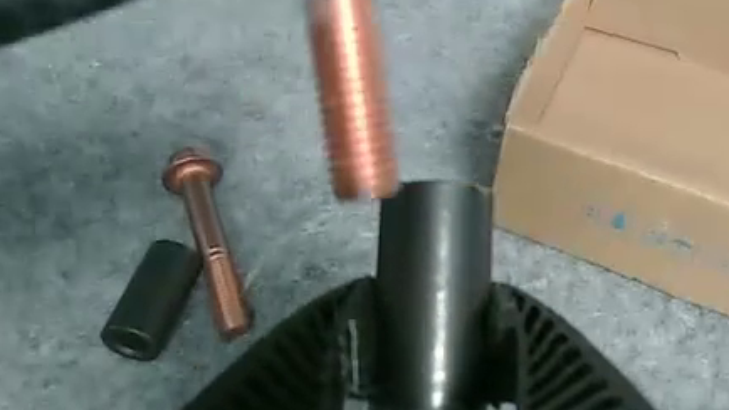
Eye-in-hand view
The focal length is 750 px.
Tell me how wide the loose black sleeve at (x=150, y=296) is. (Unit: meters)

0.018m.

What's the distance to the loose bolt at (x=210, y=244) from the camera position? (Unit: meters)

0.251m.

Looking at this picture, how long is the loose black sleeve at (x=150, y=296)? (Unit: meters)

0.038m.

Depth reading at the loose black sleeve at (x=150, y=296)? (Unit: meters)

0.230m.

